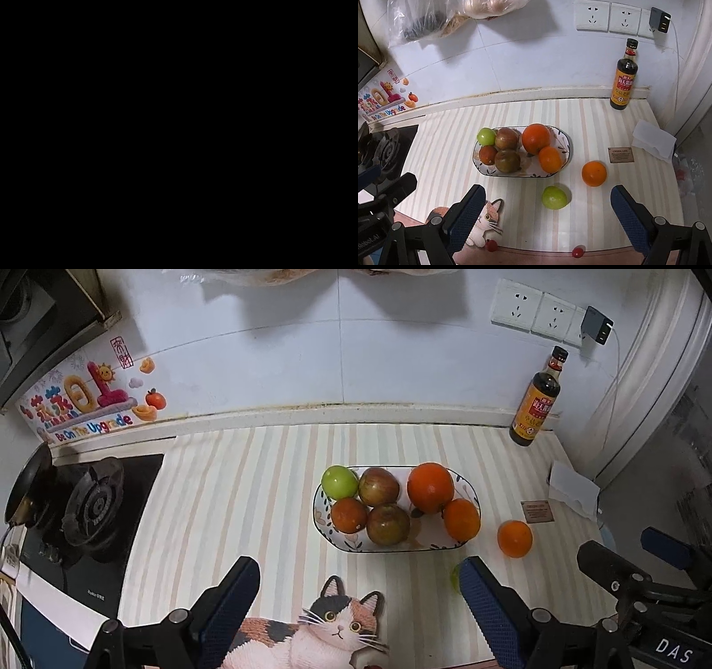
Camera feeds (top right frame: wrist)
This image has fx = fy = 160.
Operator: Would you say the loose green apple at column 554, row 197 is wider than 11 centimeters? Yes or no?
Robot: no
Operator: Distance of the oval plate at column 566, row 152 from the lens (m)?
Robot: 0.418 meters
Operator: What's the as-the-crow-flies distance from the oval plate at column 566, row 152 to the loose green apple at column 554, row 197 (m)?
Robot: 0.128 meters
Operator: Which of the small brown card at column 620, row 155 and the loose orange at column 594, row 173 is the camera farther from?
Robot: the small brown card
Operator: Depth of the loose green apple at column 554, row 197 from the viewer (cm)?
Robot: 33.5 centimeters
